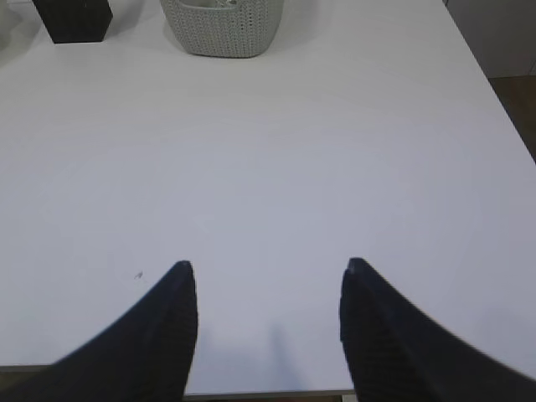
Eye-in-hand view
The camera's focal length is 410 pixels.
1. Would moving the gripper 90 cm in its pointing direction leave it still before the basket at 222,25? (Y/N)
N
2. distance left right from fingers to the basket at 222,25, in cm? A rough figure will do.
4 to the left
